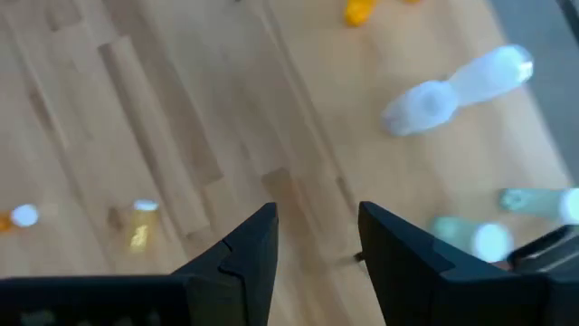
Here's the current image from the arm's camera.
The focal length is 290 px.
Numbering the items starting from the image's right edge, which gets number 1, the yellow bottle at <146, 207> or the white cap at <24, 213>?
the yellow bottle

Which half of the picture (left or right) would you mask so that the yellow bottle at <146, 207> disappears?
left

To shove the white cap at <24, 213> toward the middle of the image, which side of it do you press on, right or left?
left

